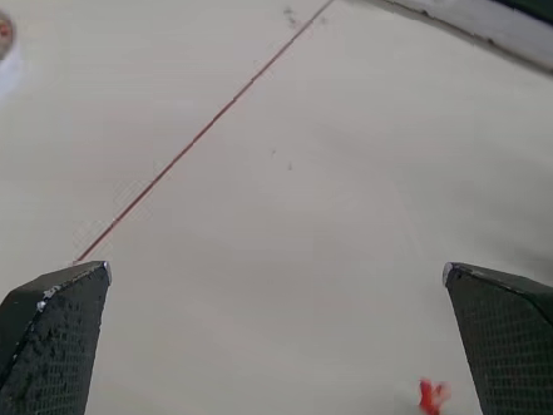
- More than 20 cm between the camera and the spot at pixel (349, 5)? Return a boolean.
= true
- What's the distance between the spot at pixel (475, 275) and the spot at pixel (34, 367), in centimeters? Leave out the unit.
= 7.6
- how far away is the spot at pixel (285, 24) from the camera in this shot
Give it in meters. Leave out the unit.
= 0.321
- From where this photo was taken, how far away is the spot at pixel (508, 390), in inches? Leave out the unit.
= 3.1
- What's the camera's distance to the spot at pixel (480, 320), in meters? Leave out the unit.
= 0.090
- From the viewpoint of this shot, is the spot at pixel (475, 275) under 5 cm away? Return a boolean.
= false
